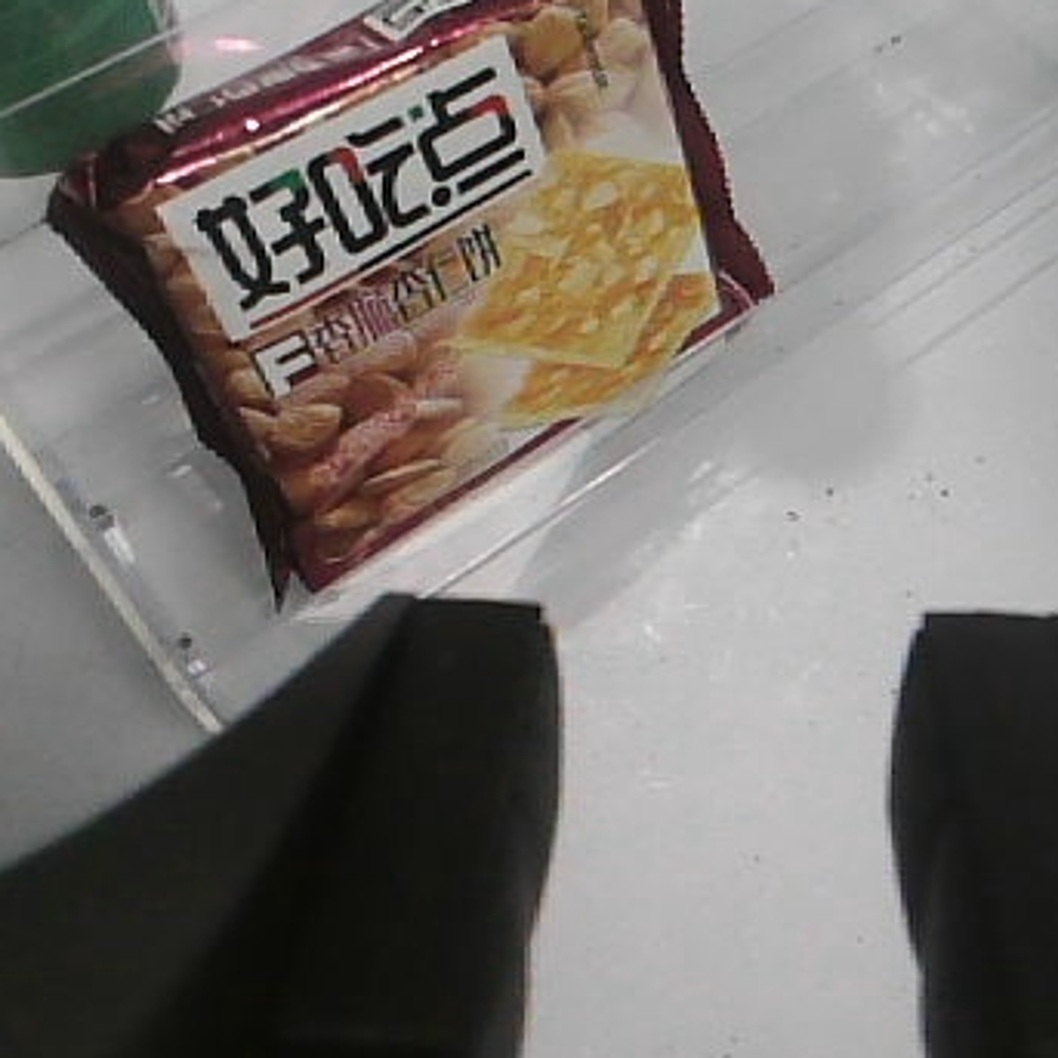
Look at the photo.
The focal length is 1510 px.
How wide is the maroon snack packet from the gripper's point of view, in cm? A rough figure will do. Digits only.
13
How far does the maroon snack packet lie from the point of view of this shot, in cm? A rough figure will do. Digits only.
33
